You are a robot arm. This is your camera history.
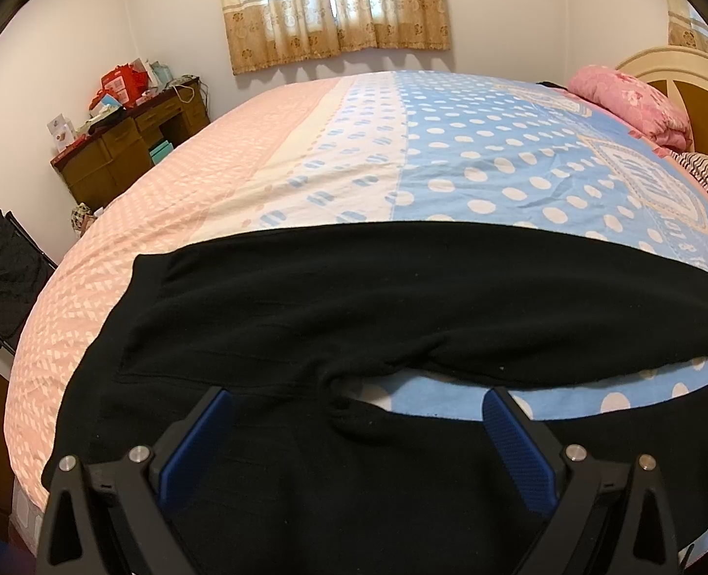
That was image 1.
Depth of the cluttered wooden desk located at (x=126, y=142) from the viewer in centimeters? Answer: 118.3
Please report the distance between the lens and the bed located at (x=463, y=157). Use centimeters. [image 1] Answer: 37.6
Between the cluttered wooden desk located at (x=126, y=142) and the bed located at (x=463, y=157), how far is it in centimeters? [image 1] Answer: 177.8
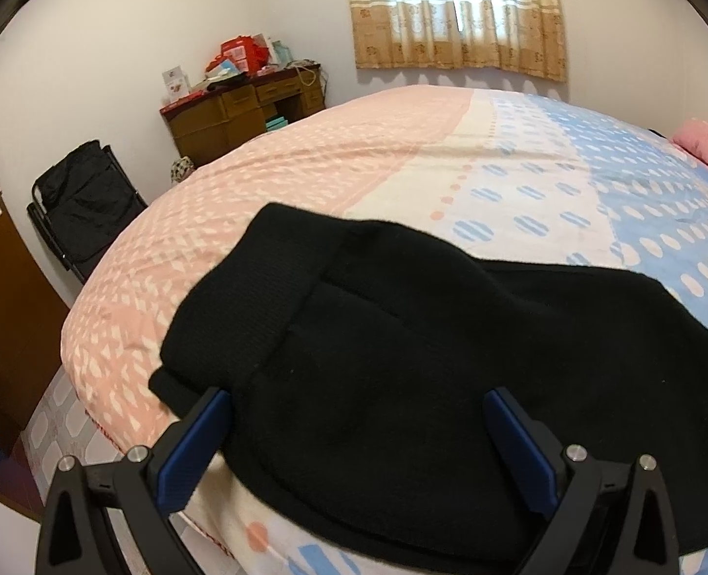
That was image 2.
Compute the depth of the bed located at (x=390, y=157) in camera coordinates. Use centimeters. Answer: 32.5
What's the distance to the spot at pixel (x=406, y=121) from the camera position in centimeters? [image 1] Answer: 50.2
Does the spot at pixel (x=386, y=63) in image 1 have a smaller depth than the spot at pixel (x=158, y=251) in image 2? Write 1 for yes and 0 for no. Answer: 0
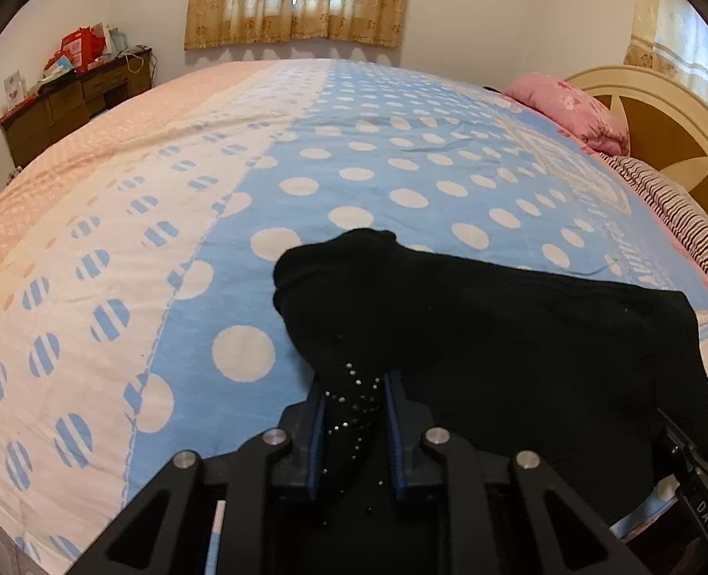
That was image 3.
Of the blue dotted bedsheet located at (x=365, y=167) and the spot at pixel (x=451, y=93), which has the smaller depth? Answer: blue dotted bedsheet located at (x=365, y=167)
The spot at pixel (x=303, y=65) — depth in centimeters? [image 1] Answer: 169.5
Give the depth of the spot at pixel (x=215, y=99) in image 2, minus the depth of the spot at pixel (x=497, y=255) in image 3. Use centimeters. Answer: 107.6
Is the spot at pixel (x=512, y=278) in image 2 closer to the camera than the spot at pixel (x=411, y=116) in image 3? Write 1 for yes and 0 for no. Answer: 1
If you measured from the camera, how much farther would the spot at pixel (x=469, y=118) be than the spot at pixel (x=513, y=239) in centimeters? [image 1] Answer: 28.8
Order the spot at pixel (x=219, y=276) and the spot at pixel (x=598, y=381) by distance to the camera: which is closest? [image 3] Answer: spot at pixel (x=598, y=381)
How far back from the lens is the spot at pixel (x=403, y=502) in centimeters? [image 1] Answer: 11.2
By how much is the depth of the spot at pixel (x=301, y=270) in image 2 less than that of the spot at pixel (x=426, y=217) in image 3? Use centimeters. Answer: 8.1
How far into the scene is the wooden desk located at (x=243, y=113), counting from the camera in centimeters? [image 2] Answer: 144.7
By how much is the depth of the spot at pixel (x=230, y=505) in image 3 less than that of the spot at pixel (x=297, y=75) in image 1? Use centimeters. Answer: 171.5
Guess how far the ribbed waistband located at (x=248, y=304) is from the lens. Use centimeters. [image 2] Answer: 12.7
